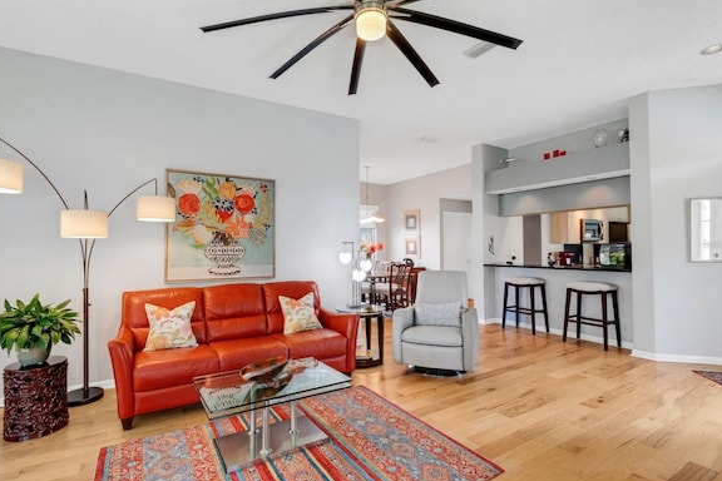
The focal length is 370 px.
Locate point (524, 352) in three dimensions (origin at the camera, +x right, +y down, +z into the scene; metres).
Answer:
(1.90, 1.31, 4.37)

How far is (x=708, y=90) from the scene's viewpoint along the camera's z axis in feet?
13.3

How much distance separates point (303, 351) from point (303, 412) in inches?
21.8

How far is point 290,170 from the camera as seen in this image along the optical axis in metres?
4.22

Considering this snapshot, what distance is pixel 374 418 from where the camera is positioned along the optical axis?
264 cm

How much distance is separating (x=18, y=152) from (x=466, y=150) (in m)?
5.81

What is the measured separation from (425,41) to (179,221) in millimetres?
2750

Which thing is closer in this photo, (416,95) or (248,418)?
(248,418)

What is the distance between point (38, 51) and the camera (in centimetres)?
299

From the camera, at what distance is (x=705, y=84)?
13.2ft

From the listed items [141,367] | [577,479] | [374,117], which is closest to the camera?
[577,479]

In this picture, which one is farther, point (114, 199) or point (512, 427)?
point (114, 199)

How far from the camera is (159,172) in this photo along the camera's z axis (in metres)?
3.49

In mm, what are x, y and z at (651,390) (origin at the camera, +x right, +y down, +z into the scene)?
(2492, 1292, 3261)

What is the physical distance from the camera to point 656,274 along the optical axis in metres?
4.13

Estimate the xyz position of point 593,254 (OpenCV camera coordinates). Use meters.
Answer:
(3.16, 0.20, 5.15)

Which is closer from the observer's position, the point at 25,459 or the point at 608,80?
the point at 25,459

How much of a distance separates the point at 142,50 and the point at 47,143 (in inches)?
45.0

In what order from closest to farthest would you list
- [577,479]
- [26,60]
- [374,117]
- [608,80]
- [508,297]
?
[577,479]
[26,60]
[608,80]
[374,117]
[508,297]

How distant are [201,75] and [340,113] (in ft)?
5.41

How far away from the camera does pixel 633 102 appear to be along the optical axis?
4.30 m

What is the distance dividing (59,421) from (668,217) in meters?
5.86

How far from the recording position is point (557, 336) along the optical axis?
520cm
